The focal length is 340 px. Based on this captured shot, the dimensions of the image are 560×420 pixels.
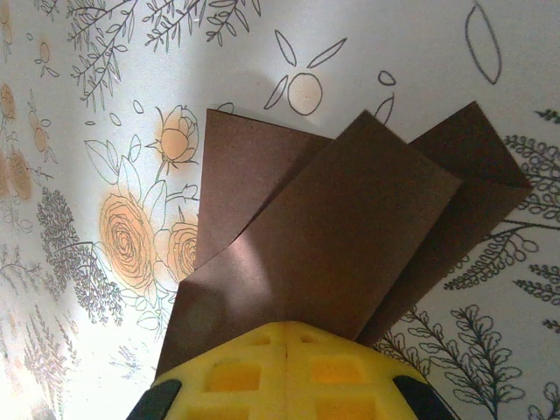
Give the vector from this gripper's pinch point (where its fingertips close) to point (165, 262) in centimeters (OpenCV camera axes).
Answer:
(-4.3, -1.7, 2.9)

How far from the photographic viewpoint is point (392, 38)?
0.208 feet

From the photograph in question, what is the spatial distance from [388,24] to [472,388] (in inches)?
2.88

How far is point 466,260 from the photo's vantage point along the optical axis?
0.209 ft

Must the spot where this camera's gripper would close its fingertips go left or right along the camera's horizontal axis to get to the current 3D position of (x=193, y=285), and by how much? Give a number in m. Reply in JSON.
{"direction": "left", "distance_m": 0.030}

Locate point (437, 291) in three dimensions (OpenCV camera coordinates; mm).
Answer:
(31, 16, 68)

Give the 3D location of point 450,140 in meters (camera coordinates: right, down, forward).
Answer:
(0.030, -0.012, 0.061)

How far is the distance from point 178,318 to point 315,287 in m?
0.064

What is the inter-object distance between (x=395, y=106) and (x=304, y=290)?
0.155 ft

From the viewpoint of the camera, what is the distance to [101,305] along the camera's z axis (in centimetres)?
16.3

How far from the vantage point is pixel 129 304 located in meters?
0.145

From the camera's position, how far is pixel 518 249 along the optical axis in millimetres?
59

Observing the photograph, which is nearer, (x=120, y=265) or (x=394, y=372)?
(x=394, y=372)

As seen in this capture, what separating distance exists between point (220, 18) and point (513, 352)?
9.8 centimetres

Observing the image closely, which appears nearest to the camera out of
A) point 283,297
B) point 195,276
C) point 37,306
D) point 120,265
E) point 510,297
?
point 510,297

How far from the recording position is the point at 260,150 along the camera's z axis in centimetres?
8.6

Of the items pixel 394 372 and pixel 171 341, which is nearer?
pixel 394 372

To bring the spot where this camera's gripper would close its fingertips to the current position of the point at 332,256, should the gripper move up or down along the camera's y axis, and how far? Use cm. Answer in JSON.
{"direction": "up", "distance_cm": 2.5}

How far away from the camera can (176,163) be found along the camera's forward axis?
108mm

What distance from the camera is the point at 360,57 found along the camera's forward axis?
6.8 centimetres

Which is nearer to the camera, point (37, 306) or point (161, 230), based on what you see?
point (161, 230)

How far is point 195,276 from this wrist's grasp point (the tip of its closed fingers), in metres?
0.037

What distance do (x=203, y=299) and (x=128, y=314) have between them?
5.8 cm

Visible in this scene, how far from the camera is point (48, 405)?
9.95 inches

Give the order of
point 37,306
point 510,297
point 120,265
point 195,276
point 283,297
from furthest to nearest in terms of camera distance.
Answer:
1. point 37,306
2. point 120,265
3. point 195,276
4. point 283,297
5. point 510,297

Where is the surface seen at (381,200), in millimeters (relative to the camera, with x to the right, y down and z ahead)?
(20, -2, 69)

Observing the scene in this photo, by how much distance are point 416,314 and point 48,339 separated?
0.244 metres
